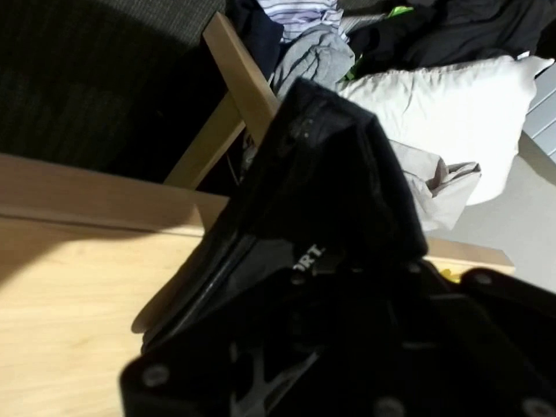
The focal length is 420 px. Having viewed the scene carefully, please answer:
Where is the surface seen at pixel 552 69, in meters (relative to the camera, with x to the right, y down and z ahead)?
(0.812, -0.411, 1.245)

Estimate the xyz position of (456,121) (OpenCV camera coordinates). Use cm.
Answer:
(39.8, -19.4, 94.2)

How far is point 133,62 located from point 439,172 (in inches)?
29.25

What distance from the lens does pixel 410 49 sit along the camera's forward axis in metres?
0.971

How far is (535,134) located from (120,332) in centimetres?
138.2

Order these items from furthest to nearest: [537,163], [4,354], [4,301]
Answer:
[537,163]
[4,354]
[4,301]

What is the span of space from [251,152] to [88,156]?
48.9 cm

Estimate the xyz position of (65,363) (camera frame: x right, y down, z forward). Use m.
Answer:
(-0.117, 0.086, 0.236)

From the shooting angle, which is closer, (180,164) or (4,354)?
(4,354)

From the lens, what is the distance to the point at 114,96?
0.994 m

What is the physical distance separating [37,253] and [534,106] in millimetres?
1455

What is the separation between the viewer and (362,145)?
142mm

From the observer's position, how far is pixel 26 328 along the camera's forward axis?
0.194 meters

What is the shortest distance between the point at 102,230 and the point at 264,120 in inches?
23.91

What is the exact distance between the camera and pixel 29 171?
0.149 meters

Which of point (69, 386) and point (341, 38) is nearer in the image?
point (69, 386)

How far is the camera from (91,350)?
23.6 centimetres

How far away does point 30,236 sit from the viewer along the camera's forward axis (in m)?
0.148

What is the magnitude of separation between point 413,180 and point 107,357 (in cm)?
86.1

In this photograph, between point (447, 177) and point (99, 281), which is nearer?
point (99, 281)

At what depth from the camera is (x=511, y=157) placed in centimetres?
104.1

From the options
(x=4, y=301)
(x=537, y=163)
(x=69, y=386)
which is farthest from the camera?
(x=537, y=163)

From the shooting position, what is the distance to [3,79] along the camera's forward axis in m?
0.872
